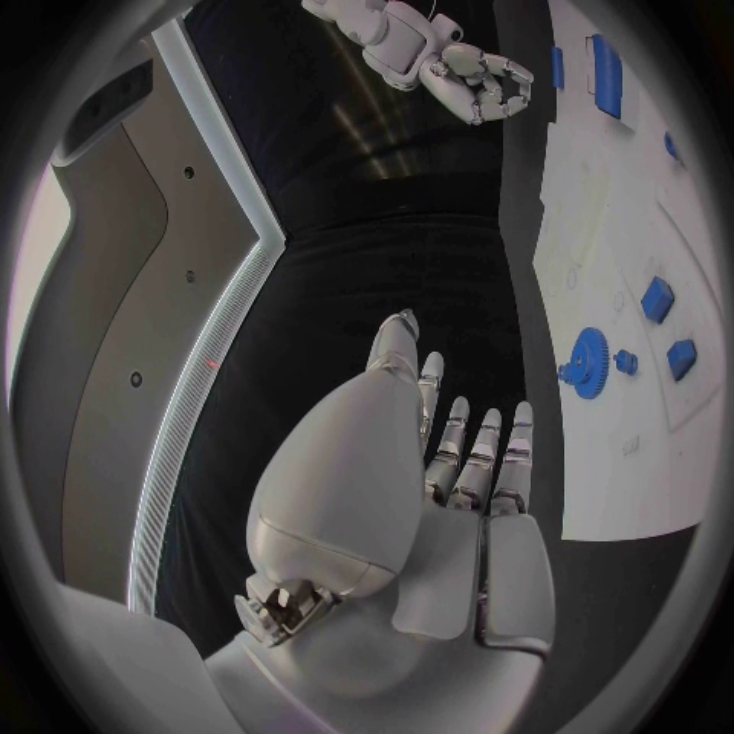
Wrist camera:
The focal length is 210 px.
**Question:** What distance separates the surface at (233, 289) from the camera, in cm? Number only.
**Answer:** 116.2

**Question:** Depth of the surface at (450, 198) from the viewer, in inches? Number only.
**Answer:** 35.1

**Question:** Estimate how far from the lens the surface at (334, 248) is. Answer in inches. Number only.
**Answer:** 45.1

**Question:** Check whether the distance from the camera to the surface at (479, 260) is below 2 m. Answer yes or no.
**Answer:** yes

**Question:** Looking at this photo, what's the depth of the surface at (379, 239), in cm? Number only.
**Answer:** 102.5

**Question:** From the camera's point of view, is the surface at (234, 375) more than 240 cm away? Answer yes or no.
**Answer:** no

